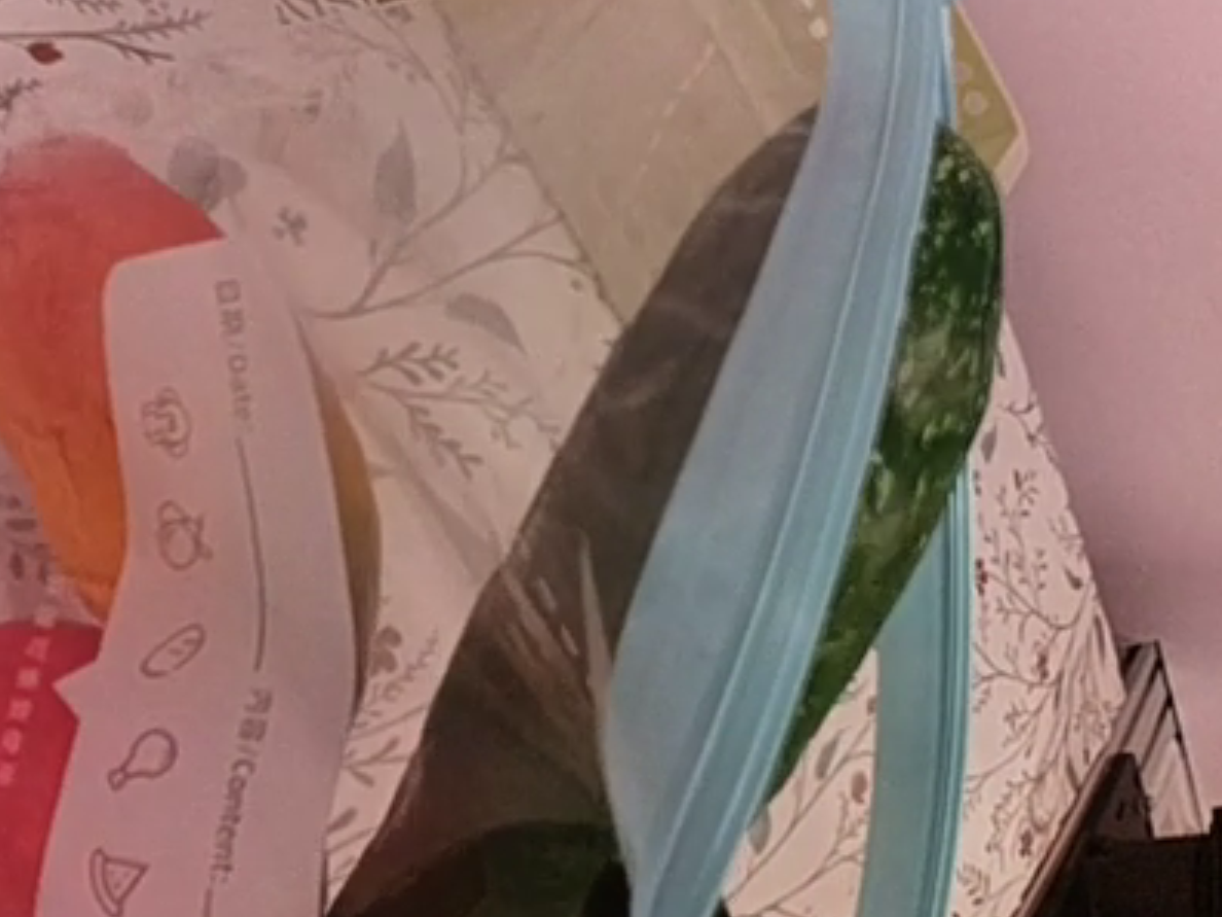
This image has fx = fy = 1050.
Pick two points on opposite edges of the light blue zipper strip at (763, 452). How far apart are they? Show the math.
True span ≈ 1.4 cm
Edge pixels: (698, 434), (858, 480)
Span in the image = √((858 - 698)² + (480 - 434)²) = 166 px
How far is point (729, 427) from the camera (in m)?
0.086
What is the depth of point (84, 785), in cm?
11.6
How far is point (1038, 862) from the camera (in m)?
0.433
